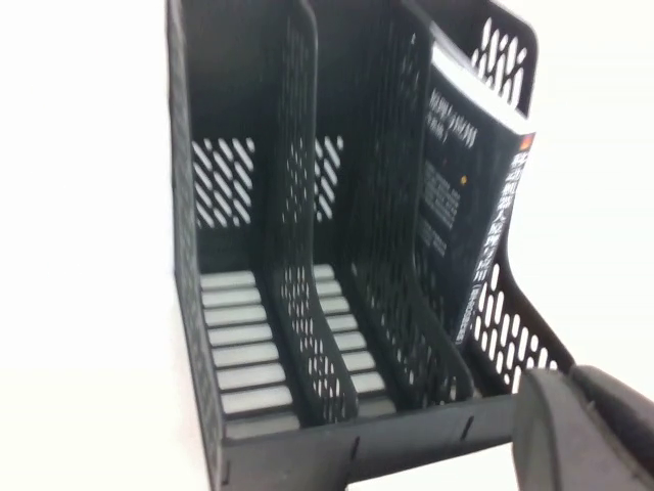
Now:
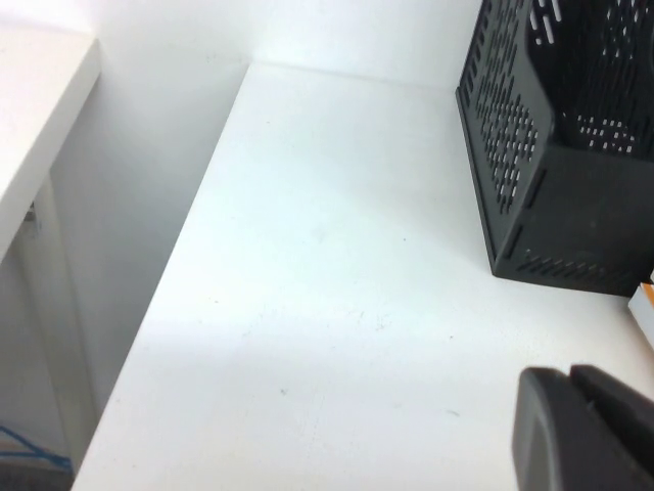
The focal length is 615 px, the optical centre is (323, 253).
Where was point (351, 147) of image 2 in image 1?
[69, 395]
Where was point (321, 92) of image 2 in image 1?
[33, 327]
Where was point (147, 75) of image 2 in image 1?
out of view
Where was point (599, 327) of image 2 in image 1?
out of view
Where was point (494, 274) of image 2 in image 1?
out of view
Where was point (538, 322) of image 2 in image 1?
out of view
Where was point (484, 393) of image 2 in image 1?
out of view
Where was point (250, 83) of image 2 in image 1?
out of view
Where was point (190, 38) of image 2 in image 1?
out of view
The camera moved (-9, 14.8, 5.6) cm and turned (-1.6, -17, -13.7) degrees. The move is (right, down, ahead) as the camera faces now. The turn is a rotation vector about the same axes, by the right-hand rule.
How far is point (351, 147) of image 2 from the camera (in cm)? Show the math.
In image 1: (69, 395)
Lens distortion: small
Without the rotation = (69, 395) rotated by (1.6, 17, 13.7) degrees = (242, 329)
Parallax in y = 329 - 147 = 182 px
Pixels from centre = 329 - 253 = 76 px
Depth = (focal length * move down - pixels from centre * move ahead) / parallax = (615 * 14.8 - 76 * 5.6) / 182 = (9102 - 425.6) / 182 = 8676.4 / 182 = 47.7 cm
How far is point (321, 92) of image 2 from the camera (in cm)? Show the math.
In image 1: (33, 327)
Lens distortion: small
Without the rotation = (33, 327) rotated by (1.6, 17, 13.7) degrees = (226, 260)
Parallax in y = 260 - 92 = 168 px
Pixels from centre = 260 - 253 = 7 px
Depth = (focal length * move down - pixels from centre * move ahead) / parallax = (615 * 14.8 - 7 * 5.6) / 168 = (9102 - 39.2) / 168 = 9062.8 / 168 = 53.9 cm
